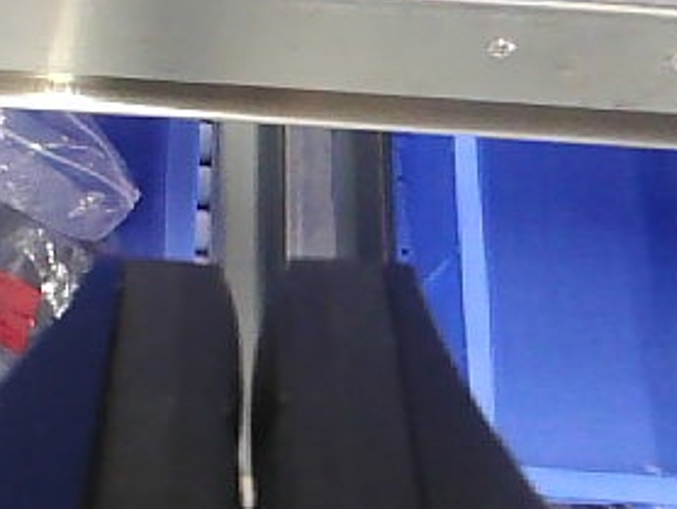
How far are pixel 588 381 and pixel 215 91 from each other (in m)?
0.555

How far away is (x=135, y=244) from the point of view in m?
0.763

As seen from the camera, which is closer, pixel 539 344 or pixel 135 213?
pixel 135 213

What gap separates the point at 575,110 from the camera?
405 mm

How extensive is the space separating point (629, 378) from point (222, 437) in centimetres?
82.6

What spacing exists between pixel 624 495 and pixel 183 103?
47.8 centimetres

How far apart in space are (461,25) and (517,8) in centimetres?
1.7

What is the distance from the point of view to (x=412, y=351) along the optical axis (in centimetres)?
10.5

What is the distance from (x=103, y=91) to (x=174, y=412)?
0.308 meters

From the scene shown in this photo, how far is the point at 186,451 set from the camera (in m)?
0.092

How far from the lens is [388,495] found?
89 mm

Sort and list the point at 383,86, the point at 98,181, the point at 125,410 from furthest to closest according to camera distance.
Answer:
the point at 98,181 > the point at 383,86 > the point at 125,410

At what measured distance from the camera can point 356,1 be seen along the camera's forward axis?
1.079 ft

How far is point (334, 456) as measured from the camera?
9.2 centimetres

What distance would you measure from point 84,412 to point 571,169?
33.49 inches

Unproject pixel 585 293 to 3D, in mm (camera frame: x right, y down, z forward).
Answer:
(175, 26, 898)

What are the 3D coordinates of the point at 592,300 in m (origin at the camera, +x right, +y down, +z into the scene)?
(0.180, 0.031, 0.897)

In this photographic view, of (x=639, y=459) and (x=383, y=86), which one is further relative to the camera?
(x=639, y=459)

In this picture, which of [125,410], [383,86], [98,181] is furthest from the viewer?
[98,181]

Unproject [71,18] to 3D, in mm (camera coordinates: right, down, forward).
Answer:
(-77, -68, 340)

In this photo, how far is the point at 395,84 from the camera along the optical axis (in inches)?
15.08

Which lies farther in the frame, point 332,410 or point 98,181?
point 98,181

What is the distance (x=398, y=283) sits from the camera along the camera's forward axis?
4.55 inches
